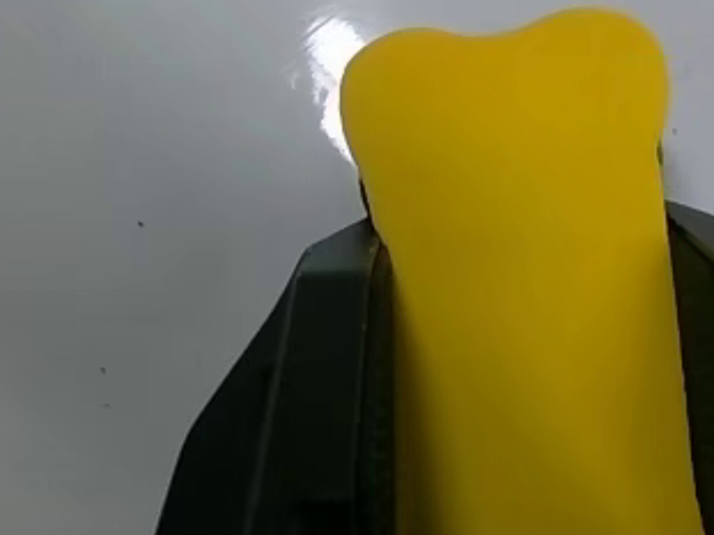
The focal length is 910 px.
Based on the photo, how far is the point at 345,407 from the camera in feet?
0.22

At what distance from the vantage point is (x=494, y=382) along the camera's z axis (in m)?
0.09

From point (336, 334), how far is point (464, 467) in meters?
0.02

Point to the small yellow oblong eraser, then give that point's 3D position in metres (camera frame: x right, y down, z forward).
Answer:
(531,373), at (0.016, 0.010, 0.085)

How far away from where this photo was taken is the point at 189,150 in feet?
0.41

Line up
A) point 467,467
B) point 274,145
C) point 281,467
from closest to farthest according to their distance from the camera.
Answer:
point 281,467
point 467,467
point 274,145

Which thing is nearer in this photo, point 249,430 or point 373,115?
point 249,430

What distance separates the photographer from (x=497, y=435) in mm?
85

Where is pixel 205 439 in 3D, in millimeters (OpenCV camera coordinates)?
(-11, 13, 70)

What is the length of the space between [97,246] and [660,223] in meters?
0.07

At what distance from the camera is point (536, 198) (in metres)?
0.09

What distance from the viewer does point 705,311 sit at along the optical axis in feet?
0.26

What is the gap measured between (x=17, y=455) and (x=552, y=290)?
7.1cm

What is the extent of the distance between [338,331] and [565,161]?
31 mm

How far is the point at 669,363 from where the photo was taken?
0.09m

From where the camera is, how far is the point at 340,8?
124 millimetres

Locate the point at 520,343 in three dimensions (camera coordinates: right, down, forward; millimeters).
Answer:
(16, 7, 86)
